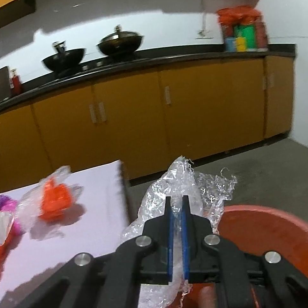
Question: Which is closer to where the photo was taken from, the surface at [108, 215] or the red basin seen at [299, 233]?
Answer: The red basin seen at [299, 233].

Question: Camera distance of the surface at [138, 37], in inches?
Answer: About 43.7 inches.

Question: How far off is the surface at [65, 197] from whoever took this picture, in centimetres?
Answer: About 34.2 centimetres.

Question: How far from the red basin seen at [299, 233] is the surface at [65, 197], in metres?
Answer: About 0.425 metres.

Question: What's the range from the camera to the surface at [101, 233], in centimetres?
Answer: About 32.0 centimetres.

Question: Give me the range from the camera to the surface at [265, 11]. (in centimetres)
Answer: About 123.9 centimetres.

